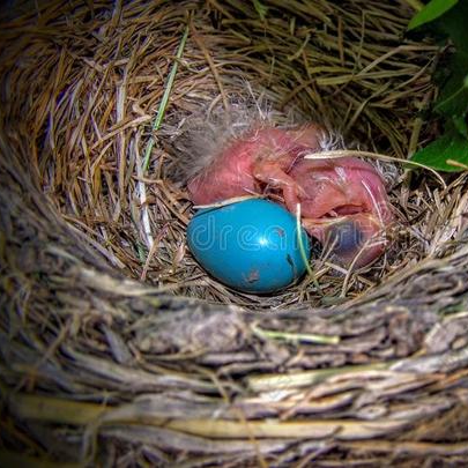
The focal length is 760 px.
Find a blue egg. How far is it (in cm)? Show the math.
Location: (249, 245)
Endpoints: (188, 229), (307, 258)
Span in the image = √((307 - 188)² + (258 - 229)²) = 122 px
Physical span ≈ 2.9 cm
Distance = focal length · physical span / span in the image = 760 · 2.9 / 122 = 18.1 cm
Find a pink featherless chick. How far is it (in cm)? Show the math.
Location: (306, 185)
Endpoints: (218, 153), (387, 224)
Span in the image = √((387 - 218)² + (224 - 153)²) = 183 px
Physical span ≈ 4.6 cm
Distance = focal length · physical span / span in the image = 760 · 4.6 / 183 = 19.1 cm
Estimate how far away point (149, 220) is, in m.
0.194
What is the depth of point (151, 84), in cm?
19.6
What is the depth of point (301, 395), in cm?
12.9
